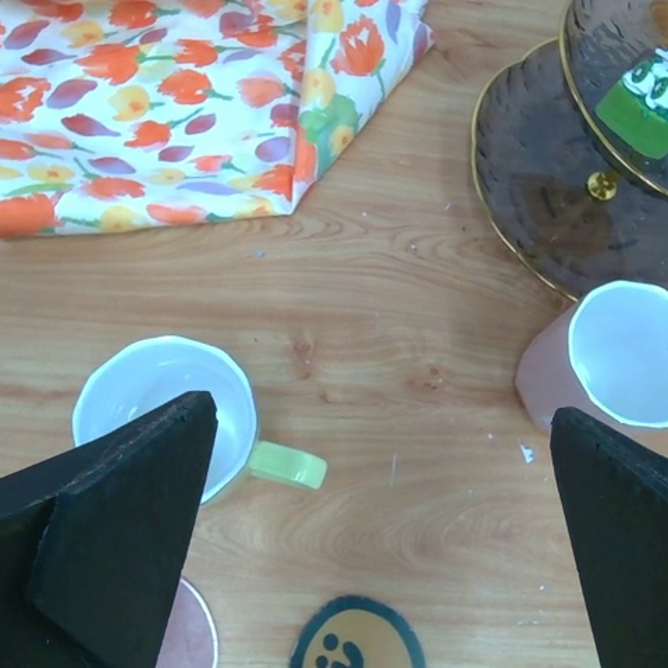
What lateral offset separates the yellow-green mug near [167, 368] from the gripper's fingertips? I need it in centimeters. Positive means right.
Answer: -10.7
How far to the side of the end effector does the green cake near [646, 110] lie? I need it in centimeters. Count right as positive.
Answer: 14.0
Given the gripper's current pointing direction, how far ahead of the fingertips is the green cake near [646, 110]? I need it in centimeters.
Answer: 22.8
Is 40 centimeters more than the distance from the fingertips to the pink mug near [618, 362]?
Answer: yes
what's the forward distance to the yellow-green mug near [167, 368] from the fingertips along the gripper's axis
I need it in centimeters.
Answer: 9.4
